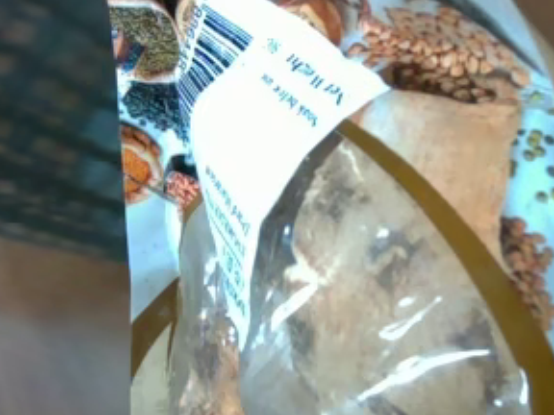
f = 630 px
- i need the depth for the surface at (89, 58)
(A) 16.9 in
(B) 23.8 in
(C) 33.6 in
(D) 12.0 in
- (A)
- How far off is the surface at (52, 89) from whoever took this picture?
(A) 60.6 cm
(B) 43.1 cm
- (B)
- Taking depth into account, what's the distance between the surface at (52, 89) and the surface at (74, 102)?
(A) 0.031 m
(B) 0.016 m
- (B)
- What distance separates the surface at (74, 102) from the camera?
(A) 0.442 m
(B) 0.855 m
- (A)
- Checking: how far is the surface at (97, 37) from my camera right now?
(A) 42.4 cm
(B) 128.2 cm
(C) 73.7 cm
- (A)
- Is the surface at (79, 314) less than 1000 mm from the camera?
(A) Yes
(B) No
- (A)
